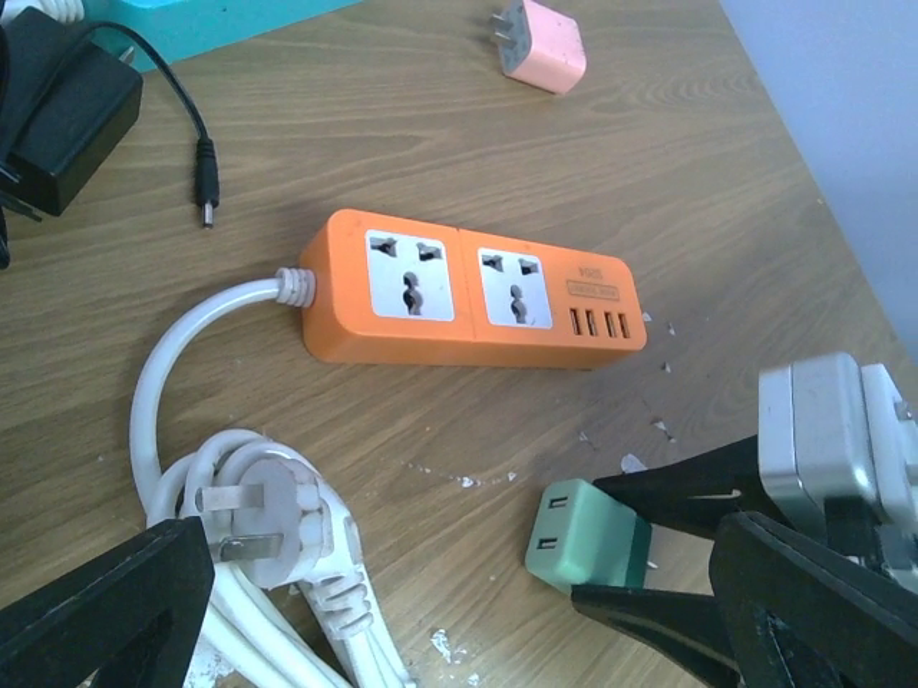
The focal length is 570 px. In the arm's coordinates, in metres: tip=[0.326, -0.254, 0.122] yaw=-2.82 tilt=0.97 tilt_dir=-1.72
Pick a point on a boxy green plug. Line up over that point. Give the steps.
Boxy green plug: at (585, 535)
Where the gripper would land: (316, 561)
Offset right in the image ≈ 0.114 m
Offset up in the image ≈ 0.011 m
Image right, in the arm's axes = (cos(yaw), sin(yaw)) = (cos(-2.82), sin(-2.82)) = (-0.949, -0.316)
Image up, in the arm's axes = (-sin(yaw), cos(yaw)) = (0.316, -0.949)
Move = offset right · image right + offset up · image up = 0.114 · (-0.949, -0.316) + 0.011 · (0.316, -0.949) = (-0.105, -0.046) m
New position = tip + move = (0.326, -0.254) + (-0.105, -0.046) = (0.221, -0.300) m
Distance to move = √((-0.105)² + (-0.046)²) = 0.115 m
Already lined up (within 0.02 m)? 0.115 ≥ 0.02, so no
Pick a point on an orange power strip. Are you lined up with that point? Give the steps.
Orange power strip: at (475, 287)
Where the gripper would land: (316, 561)
Offset right in the image ≈ 0.058 m
Offset up in the image ≈ 0.103 m
Image right, in the arm's axes = (cos(yaw), sin(yaw)) = (cos(-2.82), sin(-2.82)) = (-0.949, -0.316)
Image up, in the arm's axes = (-sin(yaw), cos(yaw)) = (0.316, -0.949)
Move = offset right · image right + offset up · image up = 0.058 · (-0.949, -0.316) + 0.103 · (0.316, -0.949) = (-0.022, -0.116) m
New position = tip + move = (0.326, -0.254) + (-0.022, -0.116) = (0.304, -0.370) m
Distance to move = √((-0.022)² + (-0.116)²) = 0.118 m
Lined up (within 0.02 m)? 0.118 ≥ 0.02, so no
